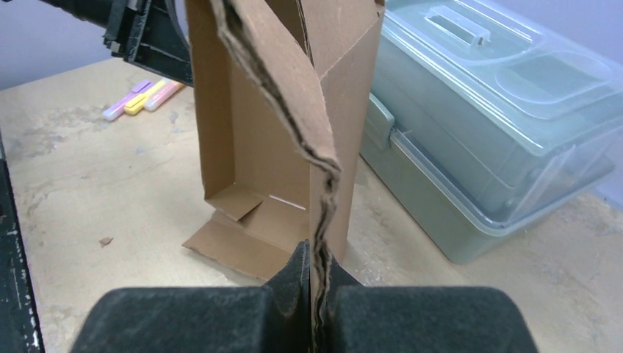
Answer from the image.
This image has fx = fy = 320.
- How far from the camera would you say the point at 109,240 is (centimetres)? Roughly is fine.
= 42
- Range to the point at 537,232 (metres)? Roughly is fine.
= 0.44
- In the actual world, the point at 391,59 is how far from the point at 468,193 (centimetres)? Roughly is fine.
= 18
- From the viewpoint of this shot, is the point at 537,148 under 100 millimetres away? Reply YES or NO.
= NO
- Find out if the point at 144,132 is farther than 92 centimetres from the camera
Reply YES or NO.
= NO
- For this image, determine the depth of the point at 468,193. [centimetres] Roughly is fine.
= 34
